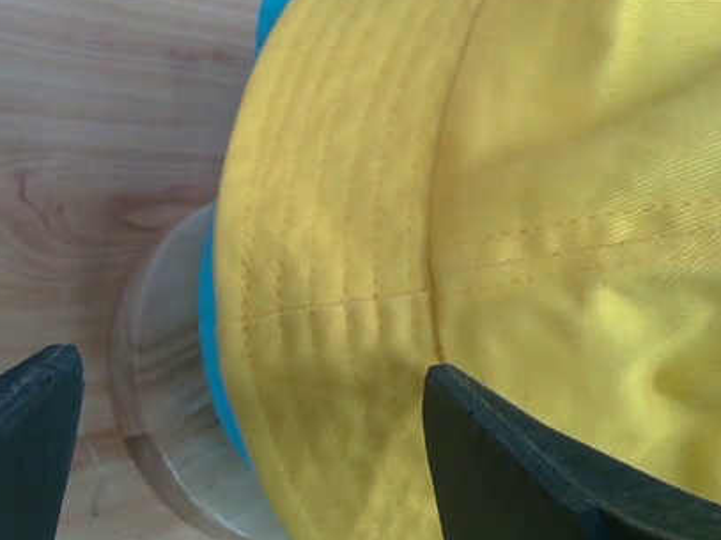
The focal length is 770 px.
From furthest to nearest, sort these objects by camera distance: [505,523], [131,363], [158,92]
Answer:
1. [158,92]
2. [131,363]
3. [505,523]

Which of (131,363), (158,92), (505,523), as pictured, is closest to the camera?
(505,523)

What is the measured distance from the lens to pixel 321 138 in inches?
6.70

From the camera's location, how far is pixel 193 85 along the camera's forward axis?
0.360 metres

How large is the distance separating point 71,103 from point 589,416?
0.817ft

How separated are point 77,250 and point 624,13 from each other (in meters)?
0.215

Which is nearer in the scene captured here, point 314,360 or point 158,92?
point 314,360

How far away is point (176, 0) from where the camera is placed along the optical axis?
36.7cm

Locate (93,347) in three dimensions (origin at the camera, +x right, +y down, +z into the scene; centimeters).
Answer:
(-10.5, 3.1, 28.9)

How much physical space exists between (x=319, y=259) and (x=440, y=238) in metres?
0.025

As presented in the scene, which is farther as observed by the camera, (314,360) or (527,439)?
(314,360)

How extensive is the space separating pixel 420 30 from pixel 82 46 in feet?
0.657

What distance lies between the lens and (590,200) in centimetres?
14.9

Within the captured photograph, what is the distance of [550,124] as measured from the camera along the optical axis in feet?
0.532

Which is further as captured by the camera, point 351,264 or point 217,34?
point 217,34

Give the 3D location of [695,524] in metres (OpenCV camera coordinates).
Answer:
(0.032, 0.025, 0.078)

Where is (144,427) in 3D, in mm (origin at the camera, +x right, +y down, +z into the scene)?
(-81, 59, 277)

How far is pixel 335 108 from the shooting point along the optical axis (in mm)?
173

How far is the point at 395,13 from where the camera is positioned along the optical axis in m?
0.182

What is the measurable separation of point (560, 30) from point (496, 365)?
73 mm

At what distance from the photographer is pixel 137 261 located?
31.3 centimetres

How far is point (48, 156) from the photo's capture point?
0.296m

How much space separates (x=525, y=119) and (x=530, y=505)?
9.3cm
